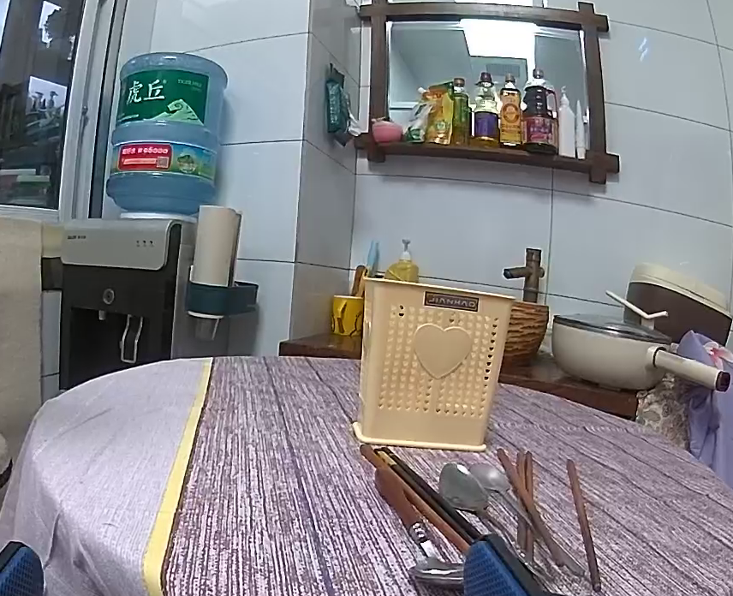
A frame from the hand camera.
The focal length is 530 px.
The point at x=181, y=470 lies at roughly 0.351 metres from the camera.
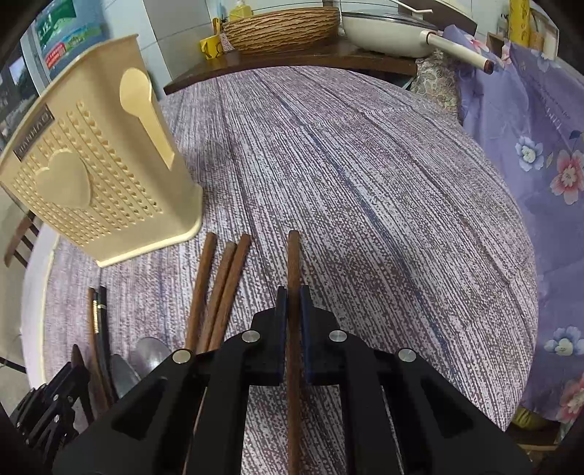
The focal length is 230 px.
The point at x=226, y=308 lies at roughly 0.126 metres from the camera.
